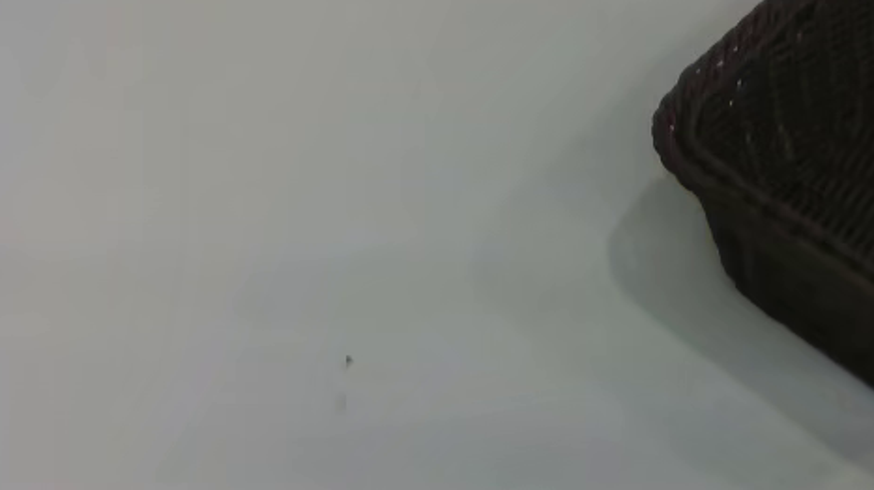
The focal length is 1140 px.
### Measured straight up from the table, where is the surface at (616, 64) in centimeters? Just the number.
0.0

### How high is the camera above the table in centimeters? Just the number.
44.6

